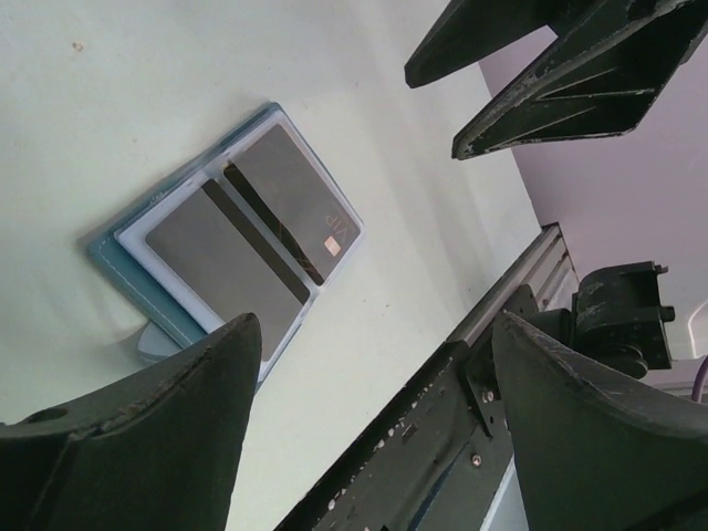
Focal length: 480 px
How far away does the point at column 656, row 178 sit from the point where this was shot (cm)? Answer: ~61.4 centimetres.
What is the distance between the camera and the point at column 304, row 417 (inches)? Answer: ~10.6 inches.
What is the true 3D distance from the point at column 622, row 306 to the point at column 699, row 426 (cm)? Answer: ~35.6 centimetres.
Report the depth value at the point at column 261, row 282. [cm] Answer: ~25.6 centimetres.
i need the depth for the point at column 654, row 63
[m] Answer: ~0.174 metres.
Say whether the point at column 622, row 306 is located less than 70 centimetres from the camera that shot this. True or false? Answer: True.
